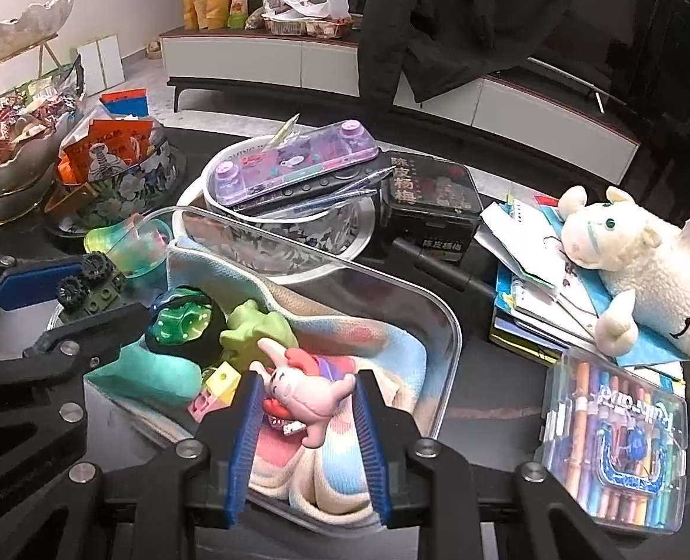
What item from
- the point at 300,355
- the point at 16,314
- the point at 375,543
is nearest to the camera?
the point at 300,355

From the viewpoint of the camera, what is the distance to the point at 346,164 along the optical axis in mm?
306

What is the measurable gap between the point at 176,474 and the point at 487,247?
0.31 m

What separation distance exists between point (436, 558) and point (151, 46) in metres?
3.05

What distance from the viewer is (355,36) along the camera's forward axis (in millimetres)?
1111

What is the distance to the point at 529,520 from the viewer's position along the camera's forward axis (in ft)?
0.17

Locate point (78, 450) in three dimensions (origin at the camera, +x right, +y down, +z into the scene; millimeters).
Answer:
(-71, 47, 70)

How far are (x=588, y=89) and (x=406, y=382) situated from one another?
1560mm

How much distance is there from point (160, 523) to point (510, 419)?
0.944 feet

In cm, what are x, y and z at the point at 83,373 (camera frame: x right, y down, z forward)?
(-8.4, 3.1, 9.2)

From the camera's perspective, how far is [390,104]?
3.776 feet

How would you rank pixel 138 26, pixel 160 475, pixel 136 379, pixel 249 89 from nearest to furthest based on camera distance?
pixel 160 475, pixel 136 379, pixel 249 89, pixel 138 26

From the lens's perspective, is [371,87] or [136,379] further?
[371,87]

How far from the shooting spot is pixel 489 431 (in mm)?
258

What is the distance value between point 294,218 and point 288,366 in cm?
18.7

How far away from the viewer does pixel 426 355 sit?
0.24 meters

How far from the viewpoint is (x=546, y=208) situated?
414mm

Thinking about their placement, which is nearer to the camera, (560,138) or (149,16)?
(560,138)

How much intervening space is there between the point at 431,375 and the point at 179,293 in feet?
0.59

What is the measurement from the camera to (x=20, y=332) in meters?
0.25

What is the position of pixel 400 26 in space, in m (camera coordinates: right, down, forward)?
(0.201, -0.819, 0.952)

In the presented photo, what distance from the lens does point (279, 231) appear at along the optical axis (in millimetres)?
282

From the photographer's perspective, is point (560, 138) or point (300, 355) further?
point (560, 138)
